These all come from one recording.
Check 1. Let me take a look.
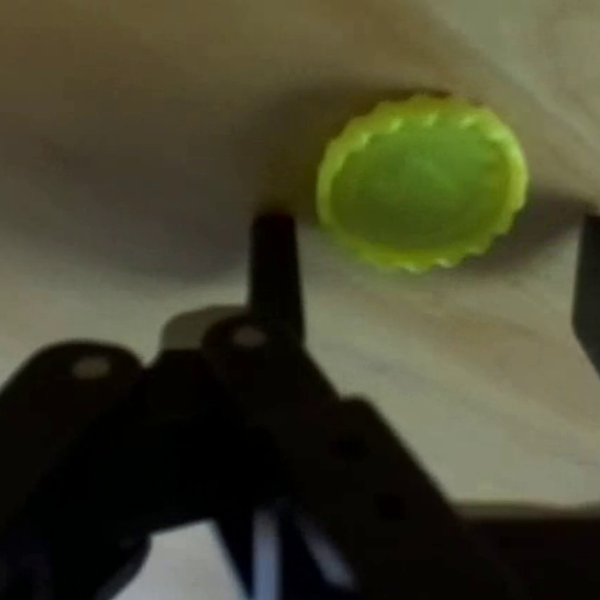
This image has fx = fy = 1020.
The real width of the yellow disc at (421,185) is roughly 1.3 inches.
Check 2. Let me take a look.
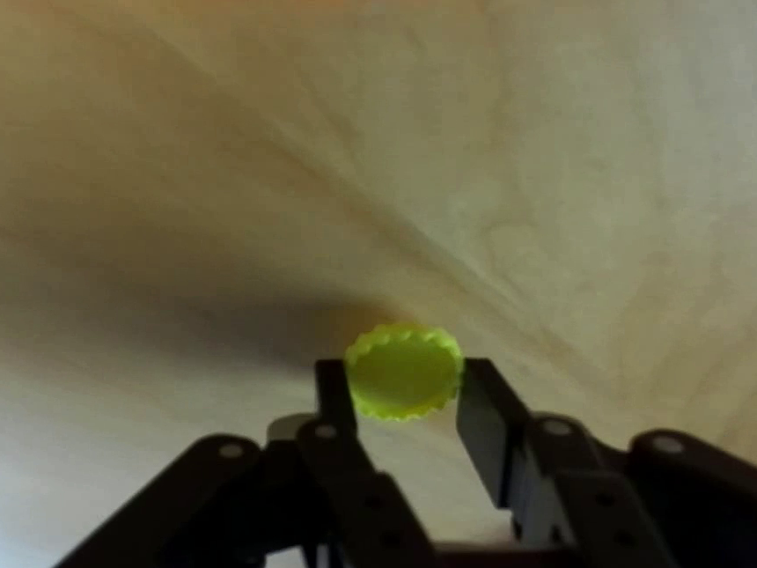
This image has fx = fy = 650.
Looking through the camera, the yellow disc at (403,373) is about 6.3 inches away.
